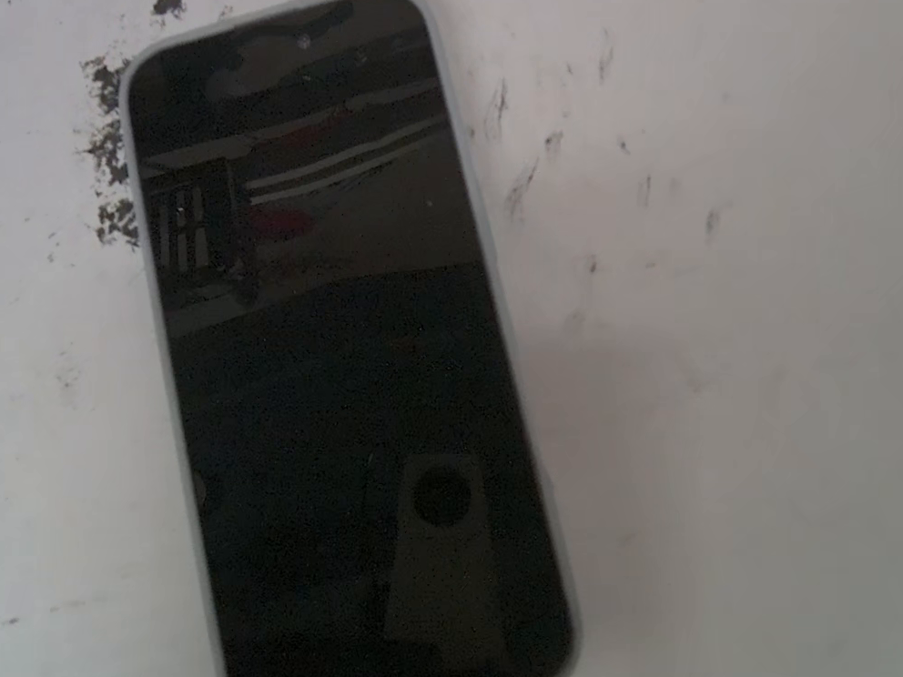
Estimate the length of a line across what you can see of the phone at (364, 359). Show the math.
Physical span ≈ 7.3 cm
Edge pixels: (172, 403), (503, 328)
Span in pixels = √((503 - 172)² + (403 - 328)²) = 339 px
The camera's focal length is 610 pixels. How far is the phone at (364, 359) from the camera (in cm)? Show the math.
Depth = focal length · physical span / span in pixels = 610 · 7.3 / 339 = 13.1 cm
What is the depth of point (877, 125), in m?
0.14
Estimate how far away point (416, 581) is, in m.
0.12
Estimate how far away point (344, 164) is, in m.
0.14
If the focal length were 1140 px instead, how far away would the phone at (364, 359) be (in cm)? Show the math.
Depth = focal length · physical span / span in pixels = 1140 · 7.3 / 339 = 24.5 cm
